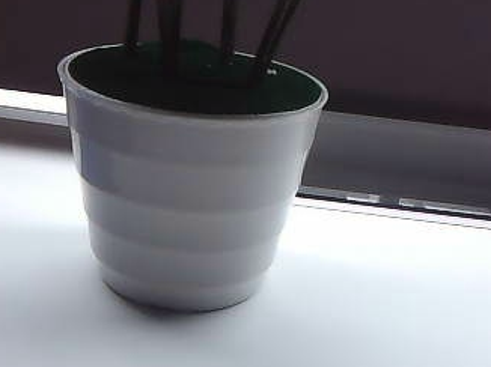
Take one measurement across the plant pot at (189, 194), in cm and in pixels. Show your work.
True size: about 12.6 cm
Edge pixels: (79, 171), (295, 195)
Size in the image = sqrt((295 - 79)^2 + (195 - 171)^2) = 217 px
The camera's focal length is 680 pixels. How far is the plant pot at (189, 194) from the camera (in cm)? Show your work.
Depth = focal length * true size / size in the image = 680 * 12.6 / 217 = 39.5 cm
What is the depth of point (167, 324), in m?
0.403
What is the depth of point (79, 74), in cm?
40.4
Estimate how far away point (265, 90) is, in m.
0.430
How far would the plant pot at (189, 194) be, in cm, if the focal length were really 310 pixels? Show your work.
Depth = focal length * true size / size in the image = 310 * 12.6 / 217 = 18.0 cm
